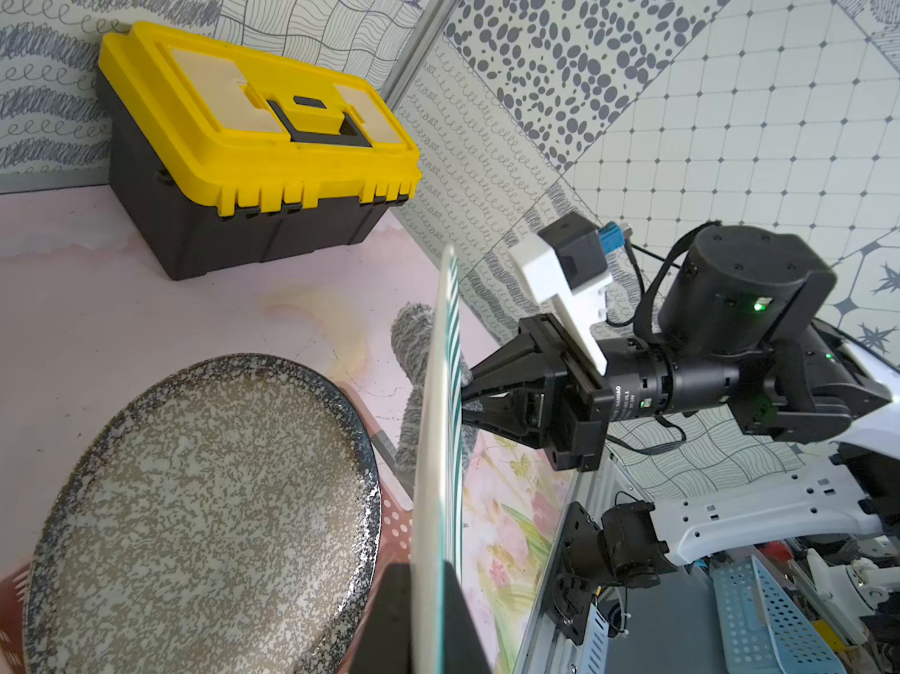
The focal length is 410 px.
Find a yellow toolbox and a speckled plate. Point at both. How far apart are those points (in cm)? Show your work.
Yellow toolbox: at (252, 127), depth ≈ 38.5 cm
Speckled plate: at (207, 530), depth ≈ 29.5 cm
Difference in the image plane ≈ 31.9 cm
Depth difference = 38.5 − 29.5 = 9.0 cm
Distance = √(difference in the image plane² + depth difference²) = √(31.9² + 9.0²) = 33.1 cm
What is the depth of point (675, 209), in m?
0.641
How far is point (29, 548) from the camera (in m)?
0.288
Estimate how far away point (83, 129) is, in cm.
44.2
